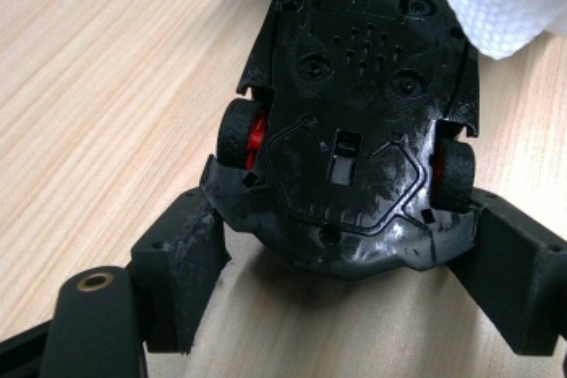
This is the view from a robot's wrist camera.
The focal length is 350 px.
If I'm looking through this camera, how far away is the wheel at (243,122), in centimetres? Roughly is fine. Estimated at 8 centimetres.
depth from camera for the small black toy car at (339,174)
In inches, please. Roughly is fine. It's about 3 inches away.
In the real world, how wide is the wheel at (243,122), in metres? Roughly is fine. roughly 0.01 metres
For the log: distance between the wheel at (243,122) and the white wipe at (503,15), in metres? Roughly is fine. I get 0.10 metres.
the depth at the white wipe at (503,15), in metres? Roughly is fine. It's about 0.12 metres away.
